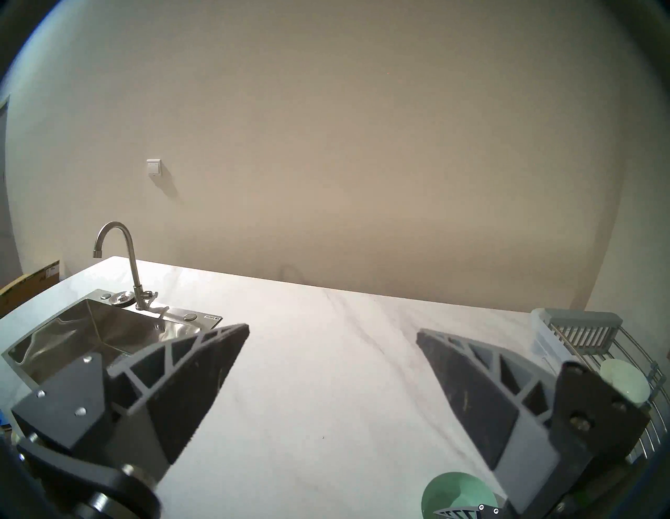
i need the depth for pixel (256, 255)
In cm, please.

Its depth is about 122.8 cm.

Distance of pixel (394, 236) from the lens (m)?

1.119 m, roughly.

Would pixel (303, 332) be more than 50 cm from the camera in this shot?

yes

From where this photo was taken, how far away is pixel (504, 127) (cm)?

Roughly 90.3 cm from the viewpoint.

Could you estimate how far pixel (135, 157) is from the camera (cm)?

It's about 111.6 cm away.

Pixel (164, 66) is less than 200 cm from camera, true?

yes

